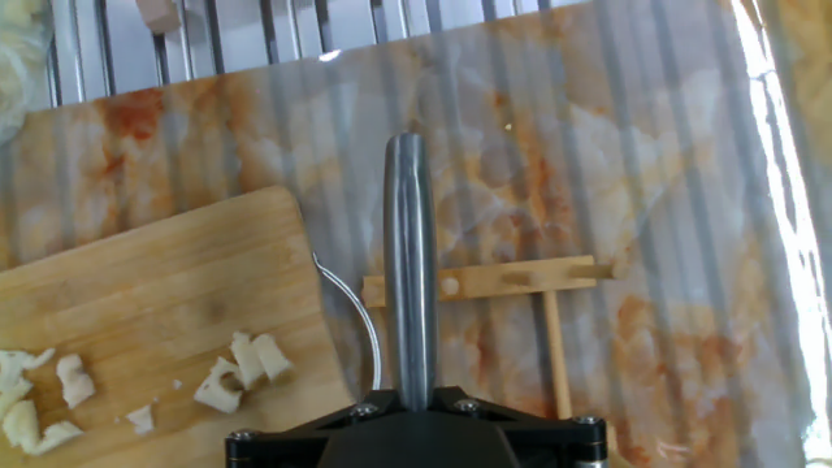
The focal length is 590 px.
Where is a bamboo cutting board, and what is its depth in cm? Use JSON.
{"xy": [137, 300], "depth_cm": 39.6}
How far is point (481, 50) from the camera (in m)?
0.426
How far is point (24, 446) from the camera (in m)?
0.377
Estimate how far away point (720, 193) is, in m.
0.415
